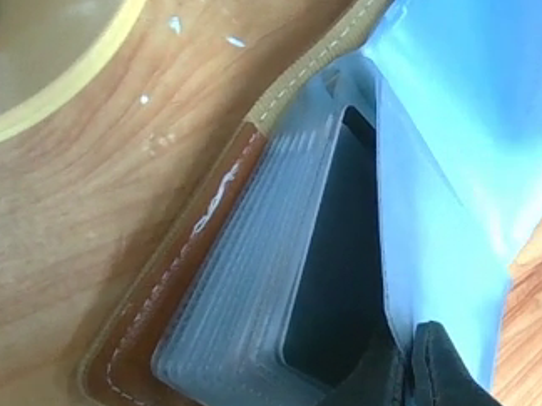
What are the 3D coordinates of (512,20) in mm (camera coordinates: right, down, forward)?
(60, -45, 173)

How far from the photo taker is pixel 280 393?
0.425 ft

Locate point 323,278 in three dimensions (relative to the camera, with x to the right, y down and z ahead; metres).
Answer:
(0.010, 0.014, 0.131)

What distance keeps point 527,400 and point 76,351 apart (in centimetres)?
16.6

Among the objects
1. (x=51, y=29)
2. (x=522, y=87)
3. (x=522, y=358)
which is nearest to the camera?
(x=51, y=29)

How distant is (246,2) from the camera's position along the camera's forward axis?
0.511ft

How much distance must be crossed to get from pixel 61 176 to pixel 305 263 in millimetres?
43

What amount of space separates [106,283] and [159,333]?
1.3 cm

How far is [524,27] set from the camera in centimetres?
17.6

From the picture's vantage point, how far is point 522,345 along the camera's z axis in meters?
0.234

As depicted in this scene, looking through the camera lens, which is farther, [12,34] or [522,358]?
[522,358]

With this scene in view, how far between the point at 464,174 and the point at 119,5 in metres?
0.108

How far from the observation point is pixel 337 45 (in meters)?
0.159

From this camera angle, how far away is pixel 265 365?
0.125 m

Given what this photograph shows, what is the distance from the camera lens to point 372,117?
146mm

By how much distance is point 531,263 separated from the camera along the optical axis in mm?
236

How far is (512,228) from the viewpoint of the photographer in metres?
0.189

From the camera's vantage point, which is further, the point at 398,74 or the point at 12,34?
the point at 398,74

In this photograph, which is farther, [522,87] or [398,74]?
[522,87]

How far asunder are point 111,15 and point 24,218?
5.2 cm

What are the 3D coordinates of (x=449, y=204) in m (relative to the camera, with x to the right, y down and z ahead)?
(0.042, 0.000, 0.165)

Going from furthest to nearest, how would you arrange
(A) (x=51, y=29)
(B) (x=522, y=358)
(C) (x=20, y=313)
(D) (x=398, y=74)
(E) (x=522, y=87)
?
(B) (x=522, y=358), (E) (x=522, y=87), (D) (x=398, y=74), (C) (x=20, y=313), (A) (x=51, y=29)

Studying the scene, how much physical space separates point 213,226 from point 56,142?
32 mm
